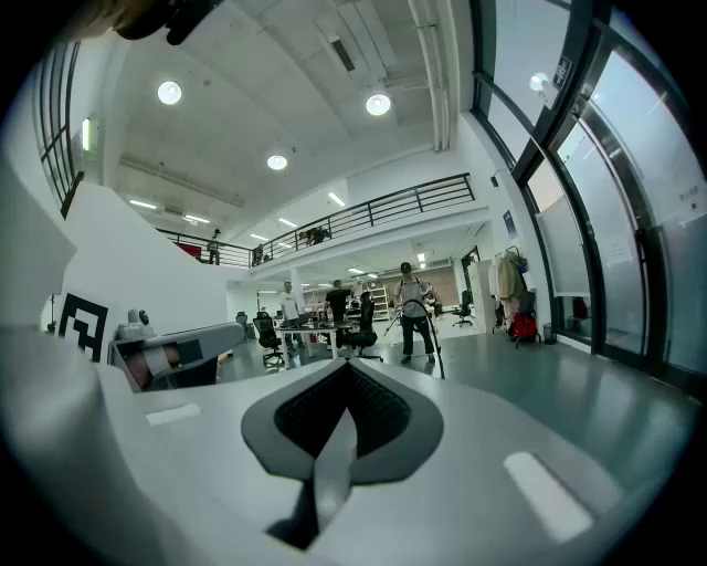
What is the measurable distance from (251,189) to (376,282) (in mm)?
6833

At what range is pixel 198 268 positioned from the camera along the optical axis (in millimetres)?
3122

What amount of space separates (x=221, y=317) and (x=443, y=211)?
568.8cm

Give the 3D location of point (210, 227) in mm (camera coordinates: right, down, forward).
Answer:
(-6838, -2385, 6379)

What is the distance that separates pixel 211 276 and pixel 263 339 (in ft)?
7.120

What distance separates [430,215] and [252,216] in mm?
6711

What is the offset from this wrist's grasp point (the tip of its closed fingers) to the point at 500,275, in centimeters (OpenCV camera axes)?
(227.6, -6.7, 194.1)

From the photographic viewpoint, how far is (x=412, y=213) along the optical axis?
3699 millimetres

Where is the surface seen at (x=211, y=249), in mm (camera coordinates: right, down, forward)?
(-4892, -952, 4708)

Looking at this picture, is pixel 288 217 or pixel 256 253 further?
pixel 288 217

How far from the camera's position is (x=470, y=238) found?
4.313m

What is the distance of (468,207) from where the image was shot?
288.8 centimetres

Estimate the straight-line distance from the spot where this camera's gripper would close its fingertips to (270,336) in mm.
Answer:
3914

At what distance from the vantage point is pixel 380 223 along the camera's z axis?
13.144 ft

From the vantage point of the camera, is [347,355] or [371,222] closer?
[347,355]

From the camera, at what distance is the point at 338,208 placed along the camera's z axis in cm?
703.9

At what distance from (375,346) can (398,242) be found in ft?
7.949

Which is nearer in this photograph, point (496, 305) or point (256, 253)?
point (496, 305)

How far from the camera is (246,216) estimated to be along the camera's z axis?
6230 millimetres

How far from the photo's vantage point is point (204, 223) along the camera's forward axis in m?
6.052

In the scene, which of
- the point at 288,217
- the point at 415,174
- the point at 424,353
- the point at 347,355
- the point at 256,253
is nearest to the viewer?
the point at 424,353

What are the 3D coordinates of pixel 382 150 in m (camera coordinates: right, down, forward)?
(0.831, -3.478, 3.914)

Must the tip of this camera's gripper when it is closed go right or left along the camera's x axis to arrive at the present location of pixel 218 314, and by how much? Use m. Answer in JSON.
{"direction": "left", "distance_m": 3.305}

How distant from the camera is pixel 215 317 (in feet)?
10.880

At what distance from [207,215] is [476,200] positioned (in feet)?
30.615

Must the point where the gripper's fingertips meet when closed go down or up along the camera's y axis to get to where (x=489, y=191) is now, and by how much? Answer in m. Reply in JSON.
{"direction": "up", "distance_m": 1.658}

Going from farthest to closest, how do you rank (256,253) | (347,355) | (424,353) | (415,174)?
(256,253) > (415,174) > (347,355) > (424,353)
